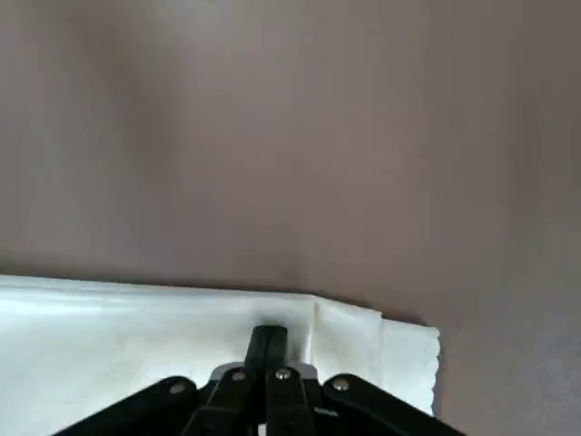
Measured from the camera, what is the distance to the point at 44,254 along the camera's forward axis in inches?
6.65

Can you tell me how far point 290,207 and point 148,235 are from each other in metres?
0.068

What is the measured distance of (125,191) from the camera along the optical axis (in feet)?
0.550

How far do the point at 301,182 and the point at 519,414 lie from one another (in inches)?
5.26

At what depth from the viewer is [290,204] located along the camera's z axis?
160 millimetres

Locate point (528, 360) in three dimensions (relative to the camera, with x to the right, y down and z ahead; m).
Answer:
(0.099, 0.059, 0.145)

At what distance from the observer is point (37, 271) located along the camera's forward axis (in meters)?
0.169

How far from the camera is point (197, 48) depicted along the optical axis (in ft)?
0.558

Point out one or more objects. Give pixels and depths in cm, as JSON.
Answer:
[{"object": "table", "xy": [272, 163], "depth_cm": 16.2}]

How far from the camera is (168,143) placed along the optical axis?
0.167 m

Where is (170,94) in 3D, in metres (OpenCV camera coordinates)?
(-0.059, -0.060, 0.169)

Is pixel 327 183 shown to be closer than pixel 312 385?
No

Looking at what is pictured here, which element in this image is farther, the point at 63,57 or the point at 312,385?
the point at 63,57

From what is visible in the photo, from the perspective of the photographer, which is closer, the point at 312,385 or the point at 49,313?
the point at 312,385

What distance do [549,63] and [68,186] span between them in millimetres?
230

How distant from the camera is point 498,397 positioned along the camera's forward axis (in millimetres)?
145

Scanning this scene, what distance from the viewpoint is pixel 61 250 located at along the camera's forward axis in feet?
0.552

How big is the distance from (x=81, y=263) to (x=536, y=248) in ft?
0.677
